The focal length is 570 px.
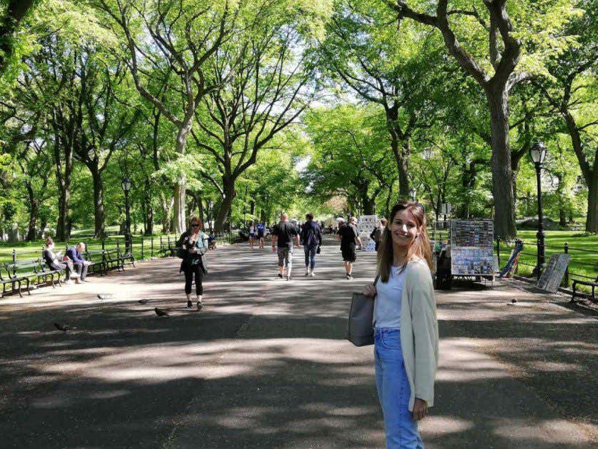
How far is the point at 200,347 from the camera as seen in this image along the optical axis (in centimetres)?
803

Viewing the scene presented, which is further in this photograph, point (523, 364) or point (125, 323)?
point (125, 323)

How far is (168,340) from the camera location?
8568 mm

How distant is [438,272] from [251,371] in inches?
346

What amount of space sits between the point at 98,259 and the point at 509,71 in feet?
54.5

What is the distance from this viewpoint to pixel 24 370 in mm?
7115

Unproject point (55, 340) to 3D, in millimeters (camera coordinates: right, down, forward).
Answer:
(-3764, 1787, 8879)

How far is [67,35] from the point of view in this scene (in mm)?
25368

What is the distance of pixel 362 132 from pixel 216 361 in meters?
48.4

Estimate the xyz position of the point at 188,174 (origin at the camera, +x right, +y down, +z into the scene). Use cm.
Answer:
(-614, -281, 3153)

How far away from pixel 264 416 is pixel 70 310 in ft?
26.4

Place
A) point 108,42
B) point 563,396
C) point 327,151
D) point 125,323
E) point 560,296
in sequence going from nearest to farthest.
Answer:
point 563,396 < point 125,323 < point 560,296 < point 108,42 < point 327,151

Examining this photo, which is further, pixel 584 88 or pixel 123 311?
pixel 584 88

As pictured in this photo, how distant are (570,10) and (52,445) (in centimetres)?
2050

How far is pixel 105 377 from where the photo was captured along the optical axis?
21.8 ft

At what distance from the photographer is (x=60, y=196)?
1710 inches

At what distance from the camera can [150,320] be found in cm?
1030

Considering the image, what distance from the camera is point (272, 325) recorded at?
31.4 feet

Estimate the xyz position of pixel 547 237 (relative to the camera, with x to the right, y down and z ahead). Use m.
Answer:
(15.65, 0.84, 35.47)

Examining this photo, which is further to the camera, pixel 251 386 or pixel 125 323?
pixel 125 323

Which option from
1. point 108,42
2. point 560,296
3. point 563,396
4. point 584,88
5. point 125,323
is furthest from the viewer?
point 584,88

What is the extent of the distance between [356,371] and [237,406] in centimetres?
173

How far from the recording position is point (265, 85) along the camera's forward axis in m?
41.7
